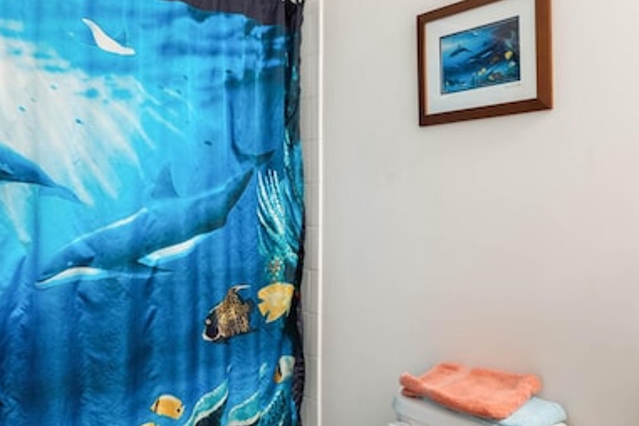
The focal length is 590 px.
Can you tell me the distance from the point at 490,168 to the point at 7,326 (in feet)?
4.26

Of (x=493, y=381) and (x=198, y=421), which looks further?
(x=198, y=421)

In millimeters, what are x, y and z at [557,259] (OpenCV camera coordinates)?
(571, 112, 1429)

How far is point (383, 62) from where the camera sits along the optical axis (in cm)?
183

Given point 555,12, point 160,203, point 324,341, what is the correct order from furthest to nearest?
point 324,341
point 160,203
point 555,12

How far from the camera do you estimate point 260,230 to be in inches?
76.3

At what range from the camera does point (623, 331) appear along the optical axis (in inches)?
52.0

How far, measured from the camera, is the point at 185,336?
5.77 feet

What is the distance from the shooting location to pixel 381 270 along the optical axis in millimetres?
1840

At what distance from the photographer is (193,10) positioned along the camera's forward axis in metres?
1.80

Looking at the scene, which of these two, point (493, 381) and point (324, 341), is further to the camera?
point (324, 341)

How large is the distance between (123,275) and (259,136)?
629mm

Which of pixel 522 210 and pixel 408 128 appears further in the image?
pixel 408 128

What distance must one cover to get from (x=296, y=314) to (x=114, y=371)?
644mm

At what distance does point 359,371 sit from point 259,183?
27.3 inches

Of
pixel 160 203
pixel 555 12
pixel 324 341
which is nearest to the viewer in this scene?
pixel 555 12

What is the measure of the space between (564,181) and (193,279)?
1067 mm

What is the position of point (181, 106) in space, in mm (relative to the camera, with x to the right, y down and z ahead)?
(-413, -318, 1772)

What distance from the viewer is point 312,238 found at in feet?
6.76

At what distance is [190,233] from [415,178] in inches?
27.1

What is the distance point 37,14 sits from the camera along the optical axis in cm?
152

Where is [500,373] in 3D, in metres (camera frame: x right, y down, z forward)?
(0.46, 0.41, 1.51)

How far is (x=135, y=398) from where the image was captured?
1.66 metres
